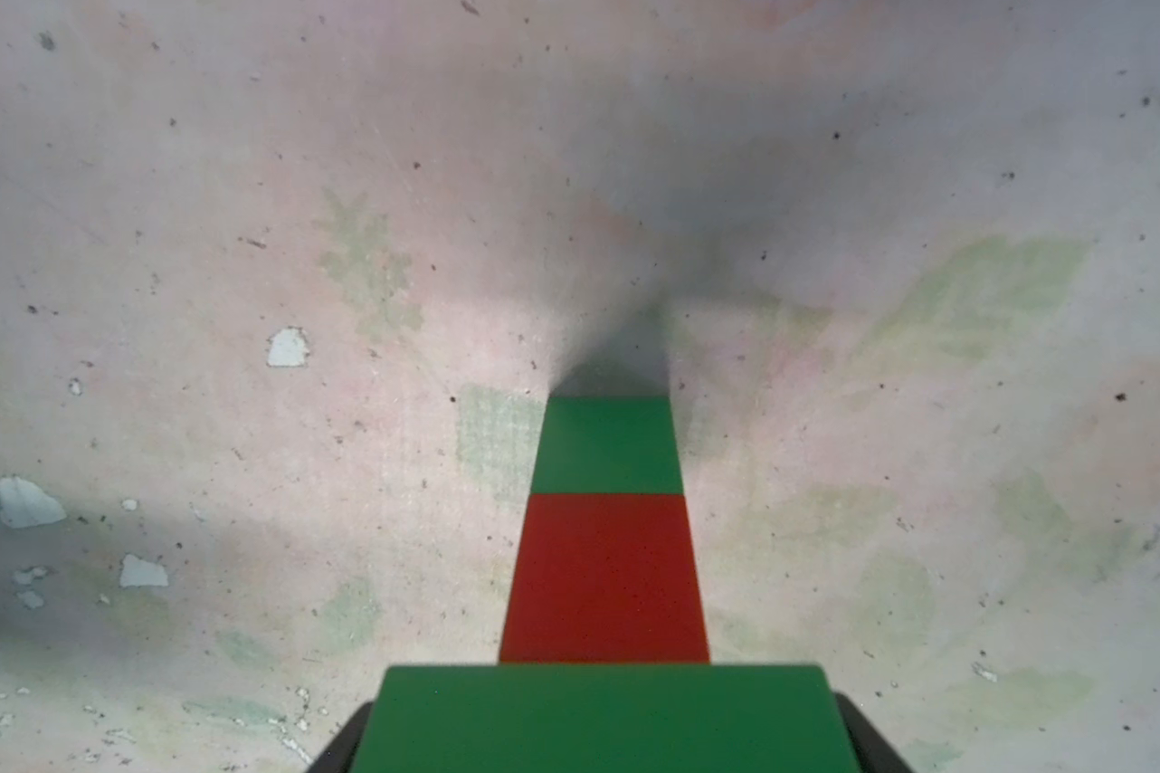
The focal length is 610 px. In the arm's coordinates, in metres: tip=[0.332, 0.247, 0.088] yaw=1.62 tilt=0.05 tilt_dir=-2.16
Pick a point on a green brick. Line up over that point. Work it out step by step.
Green brick: pixel (608, 442)
Where the gripper would land: (604, 441)
Error right in the image ≈ 0.002 m
Error up in the image ≈ 0.012 m
Image right, in the arm's axes = (cos(yaw), sin(yaw)) = (cos(1.62), sin(1.62)) = (-0.049, 0.999)
Image up, in the arm's axes = (-sin(yaw), cos(yaw)) = (-0.999, -0.049)
Move = error right · image right + error up · image up = 0.002 · (-0.049, 0.999) + 0.012 · (-0.999, -0.049) = (-0.012, 0.001) m
Target = tip + move = (0.332, 0.247) + (-0.012, 0.001) = (0.320, 0.248) m
Distance to move = √((-0.012)² + 0.001²) = 0.012 m
Lined up already (within 0.02 m)? 0.012 < 0.02, so yes
